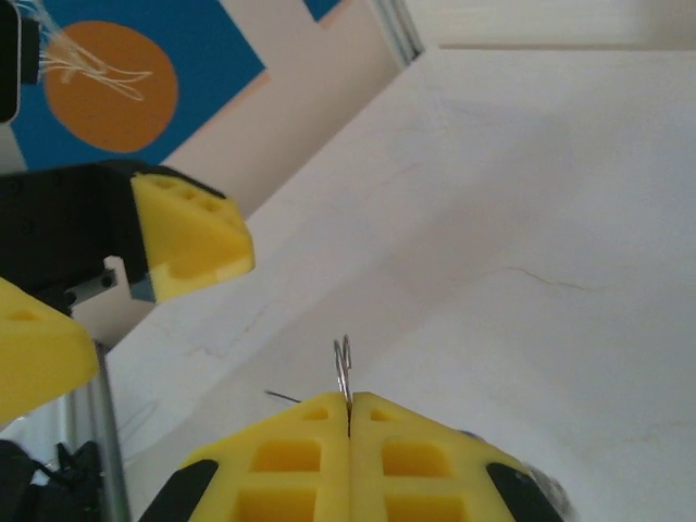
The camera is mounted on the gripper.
Q1. Which is at less depth: the spot at (249, 330) or the spot at (171, 163)? Format: JSON
A1. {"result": "spot at (249, 330)"}

Q2. Find out if the spot at (500, 340) is farther than 720 mm from the camera
Format: JSON
A2. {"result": false}

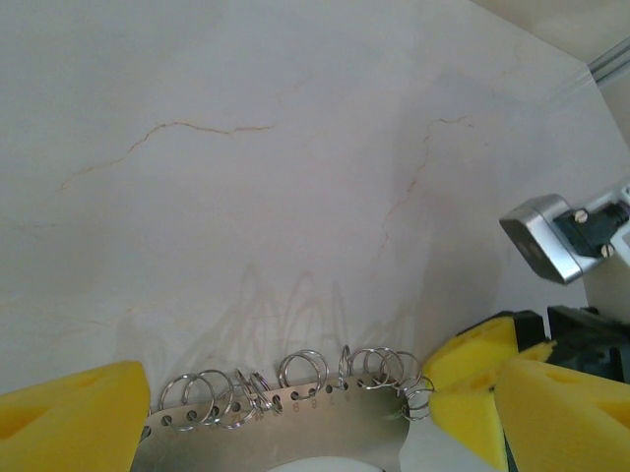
Q3. Which is at less depth: the spot at (294, 138) or the spot at (141, 305)? Format: JSON
A3. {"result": "spot at (141, 305)"}

Q4. Find out if the spot at (103, 37) is farther than 500 mm from the camera
Format: JSON
A4. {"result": false}

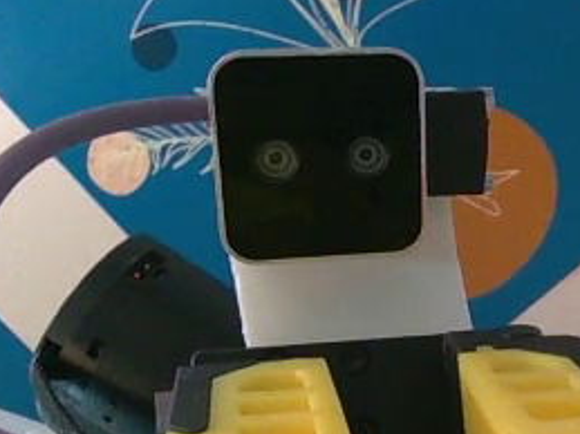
Q5. Which is at less depth: the spot at (222, 48) or the spot at (547, 361)? Format: JSON
A5. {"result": "spot at (547, 361)"}

Q6. Find out if the spot at (310, 354) is farther than 80 mm from the camera
Format: JSON
A6. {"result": true}

